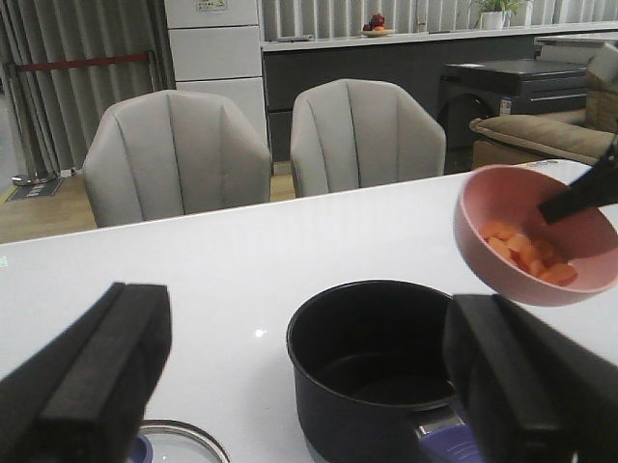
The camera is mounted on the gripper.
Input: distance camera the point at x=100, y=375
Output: about 82 millimeters
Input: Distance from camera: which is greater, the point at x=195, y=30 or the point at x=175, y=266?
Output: the point at x=195, y=30
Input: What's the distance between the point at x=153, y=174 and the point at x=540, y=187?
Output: about 1090 millimeters
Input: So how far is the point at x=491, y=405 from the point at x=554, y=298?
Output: about 279 millimeters
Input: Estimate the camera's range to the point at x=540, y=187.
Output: about 404 millimeters
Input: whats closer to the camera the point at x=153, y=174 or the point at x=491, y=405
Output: the point at x=491, y=405
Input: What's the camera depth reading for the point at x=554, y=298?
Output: about 324 millimeters
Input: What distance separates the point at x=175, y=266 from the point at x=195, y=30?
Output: about 2582 millimeters
